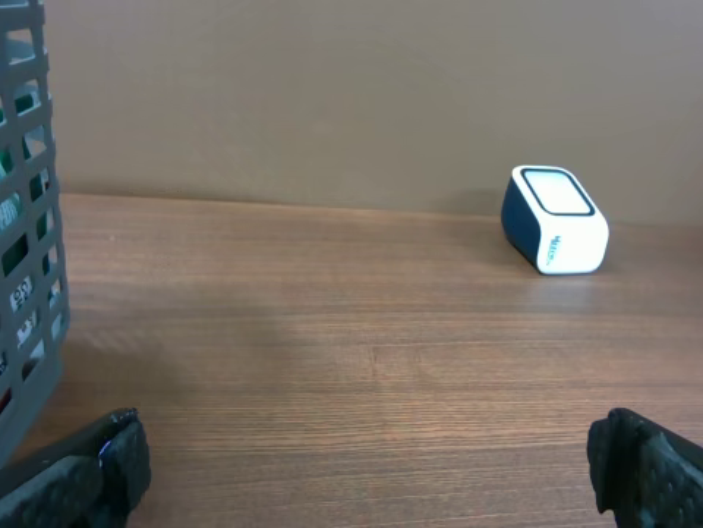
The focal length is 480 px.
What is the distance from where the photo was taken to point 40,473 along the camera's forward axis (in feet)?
0.23

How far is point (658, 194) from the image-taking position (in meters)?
0.66

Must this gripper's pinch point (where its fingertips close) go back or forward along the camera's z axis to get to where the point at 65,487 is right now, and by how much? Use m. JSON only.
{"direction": "back", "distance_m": 0.022}

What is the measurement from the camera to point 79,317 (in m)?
0.40

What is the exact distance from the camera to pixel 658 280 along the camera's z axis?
1.750ft

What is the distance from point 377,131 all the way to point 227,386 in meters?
0.37

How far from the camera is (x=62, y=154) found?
58.3 centimetres

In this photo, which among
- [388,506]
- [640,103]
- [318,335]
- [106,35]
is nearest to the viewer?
[388,506]

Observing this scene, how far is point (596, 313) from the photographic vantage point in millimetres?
464

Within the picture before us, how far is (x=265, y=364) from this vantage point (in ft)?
1.21

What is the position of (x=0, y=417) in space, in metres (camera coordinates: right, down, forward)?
(-0.177, 0.077, 0.247)

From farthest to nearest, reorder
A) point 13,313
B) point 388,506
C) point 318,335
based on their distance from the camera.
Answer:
1. point 318,335
2. point 388,506
3. point 13,313

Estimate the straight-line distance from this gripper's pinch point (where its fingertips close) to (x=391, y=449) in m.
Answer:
0.23

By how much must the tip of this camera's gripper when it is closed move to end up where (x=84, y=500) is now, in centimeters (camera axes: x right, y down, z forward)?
(-4.7, 0.4, -1.6)

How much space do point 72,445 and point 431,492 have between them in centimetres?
24.7

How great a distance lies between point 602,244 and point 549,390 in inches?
9.12

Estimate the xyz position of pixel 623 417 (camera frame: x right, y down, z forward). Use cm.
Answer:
(5.2, 2.9, 8.8)

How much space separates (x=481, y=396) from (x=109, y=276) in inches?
13.80

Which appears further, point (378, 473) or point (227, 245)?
point (227, 245)

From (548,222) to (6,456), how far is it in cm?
48.9

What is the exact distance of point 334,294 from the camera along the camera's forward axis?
0.46m

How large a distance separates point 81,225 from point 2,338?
33.6 cm

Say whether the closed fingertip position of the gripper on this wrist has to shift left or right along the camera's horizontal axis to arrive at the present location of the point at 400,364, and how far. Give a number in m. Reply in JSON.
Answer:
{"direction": "right", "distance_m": 0.035}

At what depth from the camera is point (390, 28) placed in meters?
0.53

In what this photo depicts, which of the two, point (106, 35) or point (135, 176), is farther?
point (135, 176)

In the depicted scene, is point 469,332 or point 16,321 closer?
point 16,321

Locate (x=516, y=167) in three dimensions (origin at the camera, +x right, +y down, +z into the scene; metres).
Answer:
(0.200, -0.116, 0.565)
